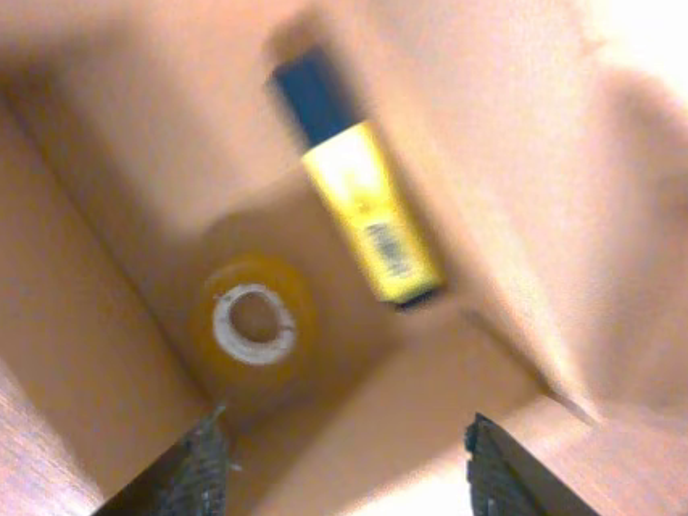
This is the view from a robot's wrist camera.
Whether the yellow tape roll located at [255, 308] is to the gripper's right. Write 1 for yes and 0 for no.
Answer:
0
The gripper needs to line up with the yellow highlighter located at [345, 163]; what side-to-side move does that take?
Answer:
0.3 cm left, approximately.
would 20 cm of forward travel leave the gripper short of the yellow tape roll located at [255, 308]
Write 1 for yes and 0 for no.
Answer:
0
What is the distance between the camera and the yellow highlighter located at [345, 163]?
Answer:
Close to 22.0 cm.
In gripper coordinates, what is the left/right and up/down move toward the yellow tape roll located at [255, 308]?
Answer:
The gripper should go 4.4 cm left and 5.0 cm down.
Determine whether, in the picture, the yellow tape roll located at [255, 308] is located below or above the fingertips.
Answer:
The yellow tape roll located at [255, 308] appears above the fingertips in the picture.
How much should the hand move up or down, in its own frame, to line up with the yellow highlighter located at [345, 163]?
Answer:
A correction of 1.5 cm up.
